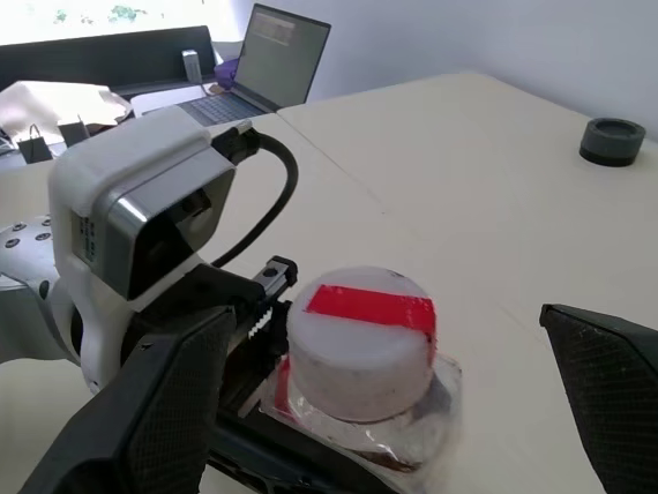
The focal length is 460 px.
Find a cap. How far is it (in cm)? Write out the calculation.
Pixel: (363, 322)
Opposite edges: (290, 344), (434, 344)
Apparent size = 434 - 290 = 144 px
True size: about 3.4 cm
Distance from the camera = focal length * true size / apparent size = 460 * 3.4 / 144 = 10.9 cm
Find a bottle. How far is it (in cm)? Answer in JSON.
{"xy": [363, 381], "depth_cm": 10.3}
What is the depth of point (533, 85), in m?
0.725
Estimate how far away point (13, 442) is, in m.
0.282
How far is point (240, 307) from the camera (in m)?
0.163
